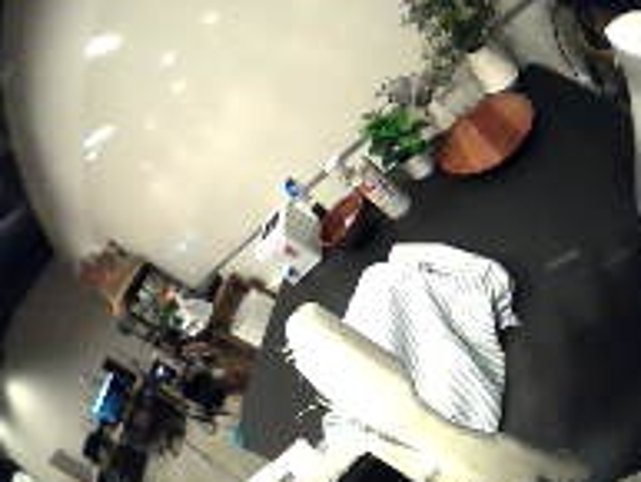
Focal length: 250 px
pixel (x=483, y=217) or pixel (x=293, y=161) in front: pixel (x=483, y=217)
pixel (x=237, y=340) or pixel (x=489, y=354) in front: pixel (x=489, y=354)
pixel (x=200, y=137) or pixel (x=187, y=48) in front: pixel (x=187, y=48)
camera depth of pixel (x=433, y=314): 13 in
